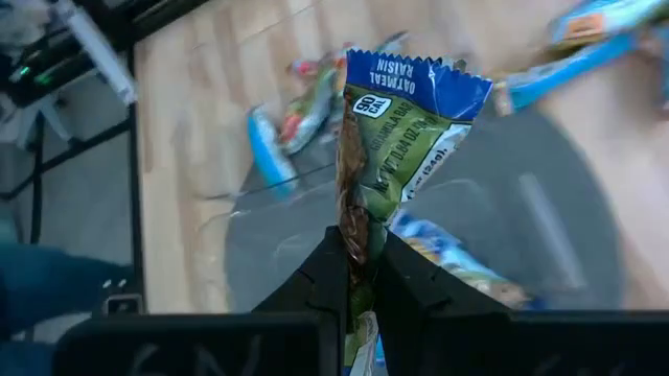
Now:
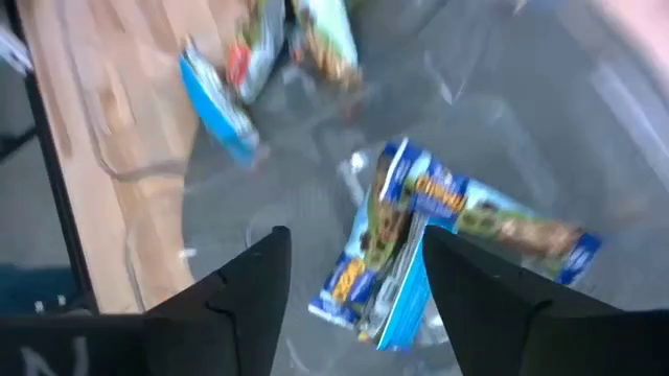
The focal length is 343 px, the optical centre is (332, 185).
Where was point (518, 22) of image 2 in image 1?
[501, 126]
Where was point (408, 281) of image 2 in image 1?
hidden
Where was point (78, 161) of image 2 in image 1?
[156, 175]
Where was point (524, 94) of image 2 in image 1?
[499, 180]
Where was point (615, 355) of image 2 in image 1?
on the gripper
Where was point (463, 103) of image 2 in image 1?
[453, 180]
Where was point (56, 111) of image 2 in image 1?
[147, 137]
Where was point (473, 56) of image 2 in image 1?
[464, 146]
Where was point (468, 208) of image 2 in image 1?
[440, 259]
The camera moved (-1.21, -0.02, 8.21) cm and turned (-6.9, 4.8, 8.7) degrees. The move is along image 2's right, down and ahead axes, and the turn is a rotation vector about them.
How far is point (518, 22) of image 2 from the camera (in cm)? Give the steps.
In image 1: (501, 126)
Lens distortion: small
Without the rotation = (501, 126) rotated by (6.9, -4.8, -8.7) degrees = (458, 62)
Shift in x = 458 - 518 = -60 px
Pixels from centre = 458 - 332 = 126 px
Depth = (focal length * move right - pixels from centre * move ahead) / shift = (343 * (-1.21) - 126 * 8.21) / (-60) = (-415.03 - 1034.46) / (-60) = -1449.49 / (-60) = 24.2 cm
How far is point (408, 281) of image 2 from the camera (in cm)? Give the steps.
In image 1: hidden, so can't triangulate
Estimated depth ~ 22.1 cm
